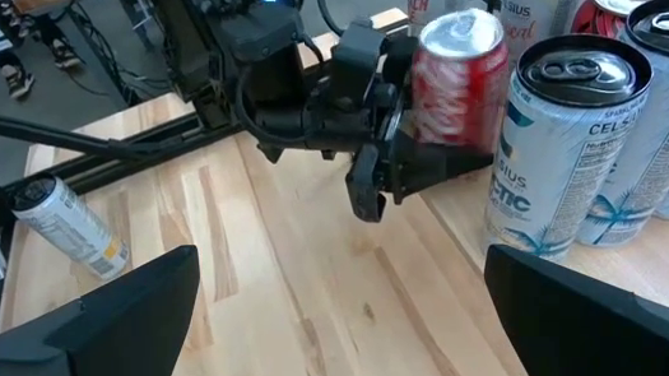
- How far are you from the red can @ <456, 73>? Measure from the fingertips. Report lengths in centimetres.
= 19.8
